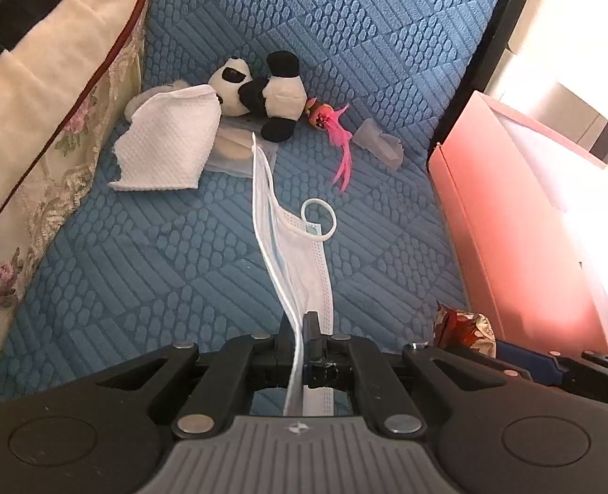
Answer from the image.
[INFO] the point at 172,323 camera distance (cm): 22
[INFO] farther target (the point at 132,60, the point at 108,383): point at 132,60
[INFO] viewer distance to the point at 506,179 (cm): 28
